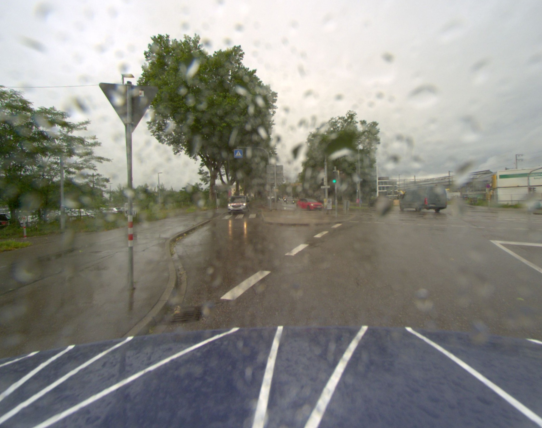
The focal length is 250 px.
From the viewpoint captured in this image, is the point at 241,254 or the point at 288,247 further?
the point at 288,247

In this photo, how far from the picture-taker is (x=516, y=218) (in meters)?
38.5

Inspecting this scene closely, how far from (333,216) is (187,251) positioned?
41.9 feet

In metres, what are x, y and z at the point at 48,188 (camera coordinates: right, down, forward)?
(-10.76, -1.25, 12.55)

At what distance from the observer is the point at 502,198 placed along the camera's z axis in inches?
1548

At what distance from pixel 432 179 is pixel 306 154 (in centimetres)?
3046

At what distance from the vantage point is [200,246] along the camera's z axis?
29.3 ft

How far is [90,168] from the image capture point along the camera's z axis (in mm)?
15271

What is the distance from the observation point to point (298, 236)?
10.2 metres

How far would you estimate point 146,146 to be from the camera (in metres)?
4.51

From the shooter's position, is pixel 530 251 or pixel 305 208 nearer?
pixel 530 251

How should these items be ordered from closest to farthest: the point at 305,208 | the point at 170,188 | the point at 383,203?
the point at 305,208
the point at 383,203
the point at 170,188

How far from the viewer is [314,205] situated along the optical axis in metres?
27.7

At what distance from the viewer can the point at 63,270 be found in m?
5.84

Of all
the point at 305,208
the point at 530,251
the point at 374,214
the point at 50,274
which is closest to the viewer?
the point at 50,274

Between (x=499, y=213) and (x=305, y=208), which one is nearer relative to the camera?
(x=305, y=208)

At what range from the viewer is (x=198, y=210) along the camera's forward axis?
90.3 ft

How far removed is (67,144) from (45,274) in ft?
29.4

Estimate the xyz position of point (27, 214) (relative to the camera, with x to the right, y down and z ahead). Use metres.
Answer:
(-14.15, 0.02, 15.21)

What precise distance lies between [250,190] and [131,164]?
63.6 m

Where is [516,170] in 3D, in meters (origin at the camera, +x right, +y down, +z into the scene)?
(39.15, -6.99, 38.03)

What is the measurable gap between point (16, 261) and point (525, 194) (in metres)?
56.0

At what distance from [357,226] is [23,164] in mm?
16291
